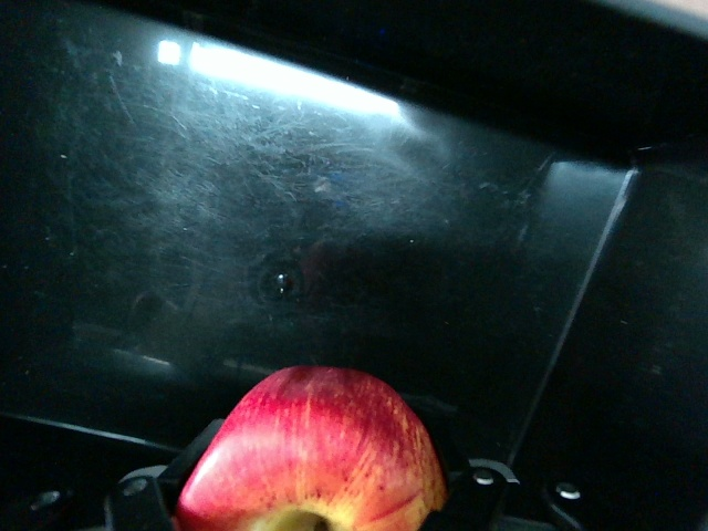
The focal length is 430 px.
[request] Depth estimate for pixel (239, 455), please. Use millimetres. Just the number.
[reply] 98
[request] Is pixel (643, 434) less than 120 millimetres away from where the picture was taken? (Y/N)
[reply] N
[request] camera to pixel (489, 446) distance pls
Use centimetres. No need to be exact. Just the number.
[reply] 24
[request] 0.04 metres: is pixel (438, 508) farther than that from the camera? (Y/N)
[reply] Y
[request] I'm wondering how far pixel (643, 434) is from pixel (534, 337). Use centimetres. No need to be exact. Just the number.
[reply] 7
